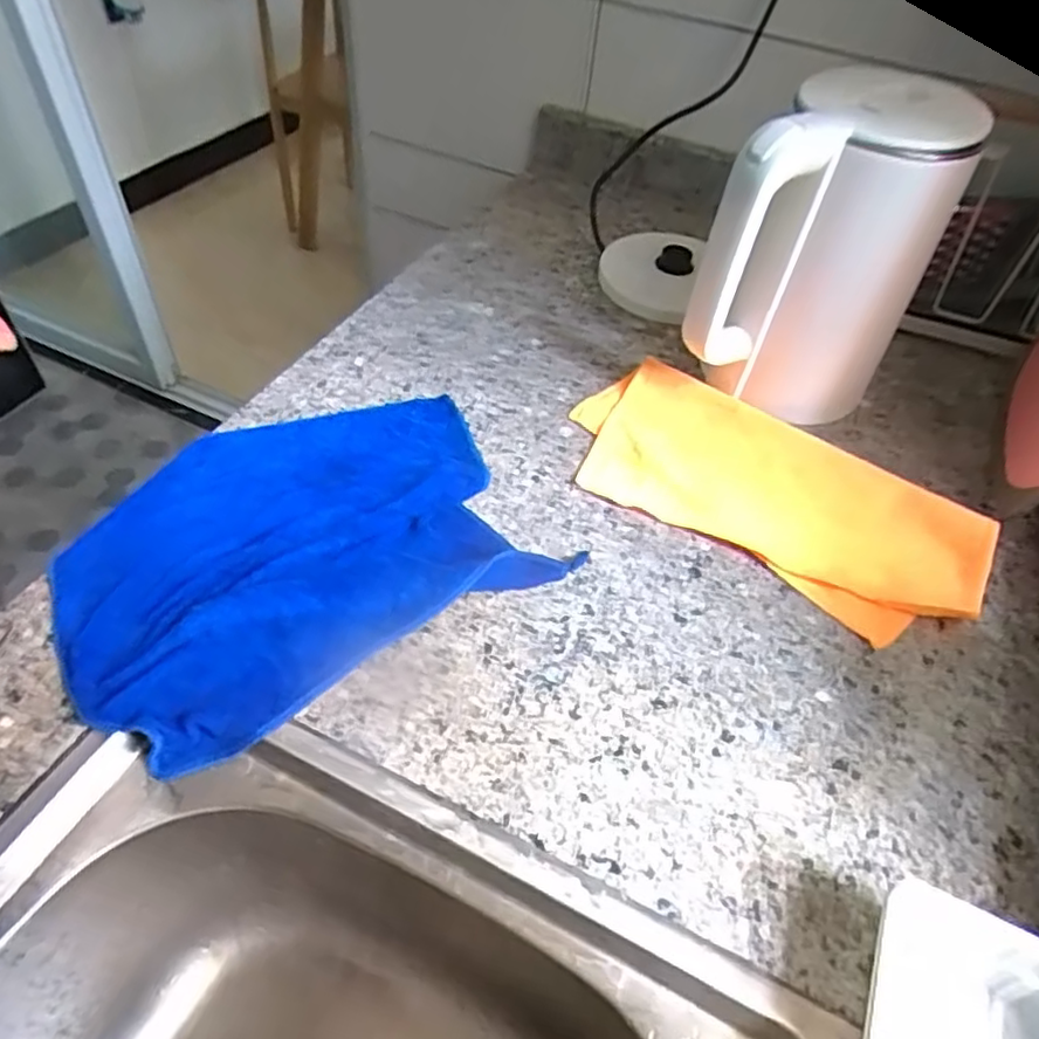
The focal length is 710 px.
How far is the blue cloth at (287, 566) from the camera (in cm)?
45.5
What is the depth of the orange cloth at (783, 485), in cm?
50.3
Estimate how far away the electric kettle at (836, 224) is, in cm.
50.6
